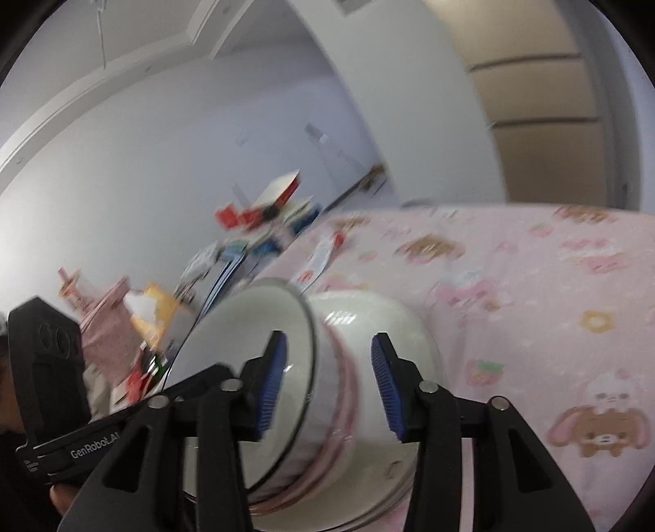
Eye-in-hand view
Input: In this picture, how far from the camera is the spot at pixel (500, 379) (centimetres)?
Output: 13.7 centimetres
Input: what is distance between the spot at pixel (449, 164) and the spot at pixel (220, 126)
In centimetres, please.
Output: 213.6 centimetres
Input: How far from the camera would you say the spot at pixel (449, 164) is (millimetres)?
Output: 1444 millimetres
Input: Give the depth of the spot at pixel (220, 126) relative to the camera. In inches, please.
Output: 81.2 inches
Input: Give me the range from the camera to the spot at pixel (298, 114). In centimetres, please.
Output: 259.1 centimetres
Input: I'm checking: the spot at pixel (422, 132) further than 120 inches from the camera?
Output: no
